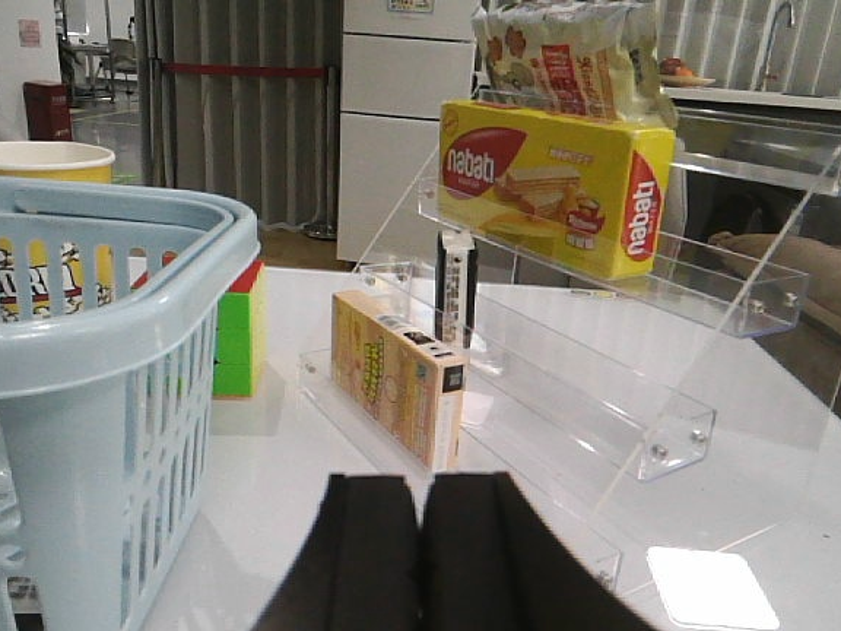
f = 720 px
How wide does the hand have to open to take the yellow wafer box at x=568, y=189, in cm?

9.1

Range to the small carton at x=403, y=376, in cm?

48.9

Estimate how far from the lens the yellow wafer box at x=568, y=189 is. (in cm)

45.6

